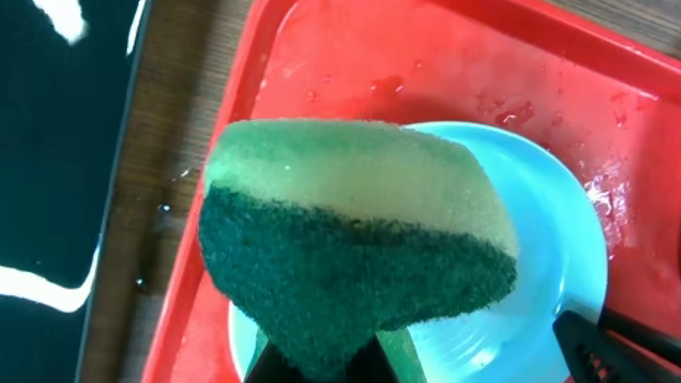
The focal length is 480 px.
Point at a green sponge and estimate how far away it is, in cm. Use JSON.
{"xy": [360, 241], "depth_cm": 6.3}
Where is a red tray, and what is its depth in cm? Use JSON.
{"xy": [392, 38], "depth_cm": 20.4}
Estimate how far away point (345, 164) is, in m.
0.07
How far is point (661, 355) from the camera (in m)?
0.22
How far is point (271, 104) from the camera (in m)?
0.20
